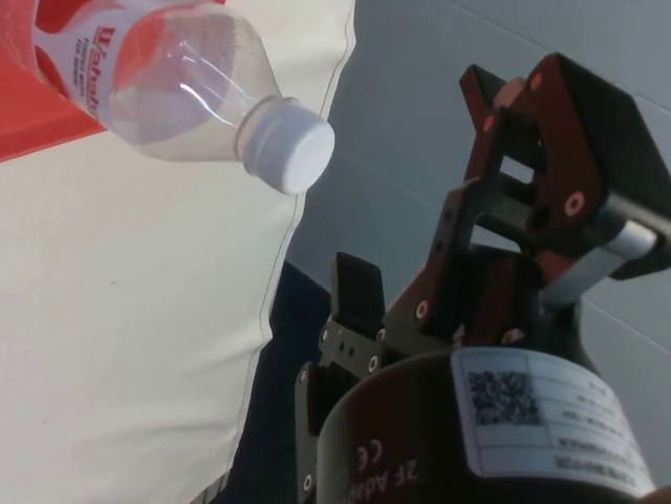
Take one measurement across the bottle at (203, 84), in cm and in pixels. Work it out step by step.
Actual size ≈ 12.8 cm
Opposite edges: (32, 37), (318, 116)
Size in the image = sqrt((318 - 32)^2 + (116 - 37)^2) = 297 px
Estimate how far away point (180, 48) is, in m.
0.237
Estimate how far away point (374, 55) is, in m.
1.089
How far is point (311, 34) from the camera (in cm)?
59.6
